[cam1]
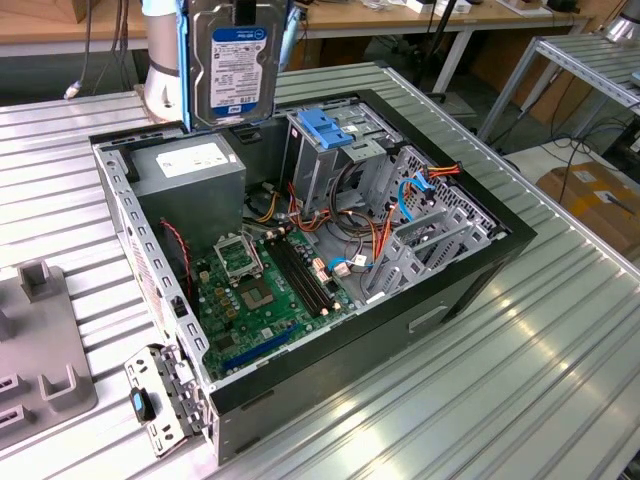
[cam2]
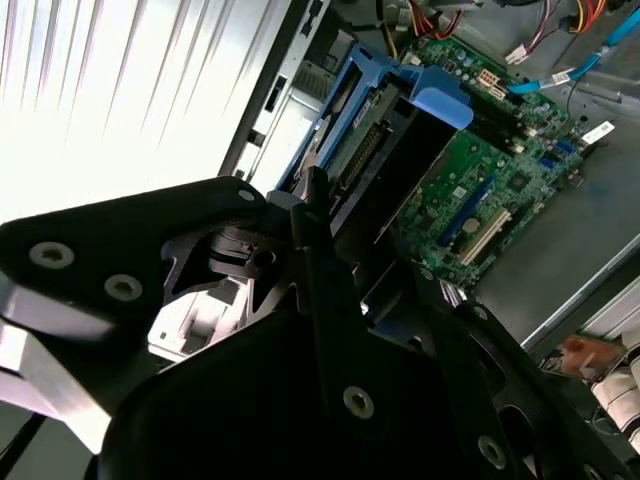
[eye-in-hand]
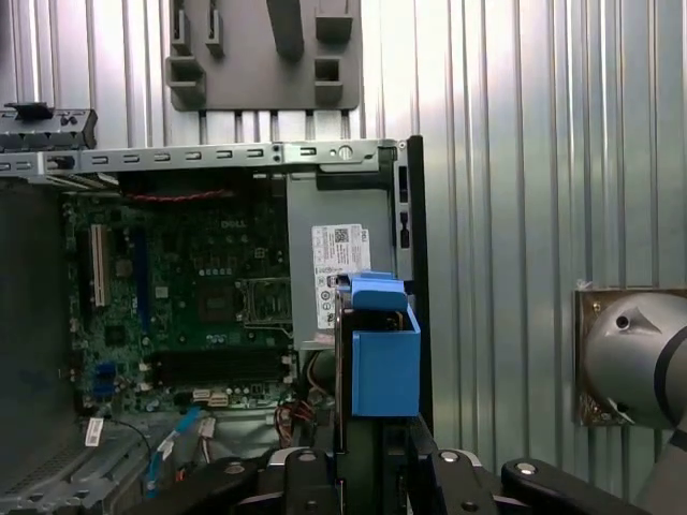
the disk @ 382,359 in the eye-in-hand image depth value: 12.5 cm
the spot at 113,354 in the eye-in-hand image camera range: 45.4 cm
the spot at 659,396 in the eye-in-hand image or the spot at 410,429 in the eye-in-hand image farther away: The spot at 659,396 in the eye-in-hand image
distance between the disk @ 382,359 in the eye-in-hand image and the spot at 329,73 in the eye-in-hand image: 39.9 cm
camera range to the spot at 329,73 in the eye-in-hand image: 45.0 cm
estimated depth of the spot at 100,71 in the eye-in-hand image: 46.7 cm
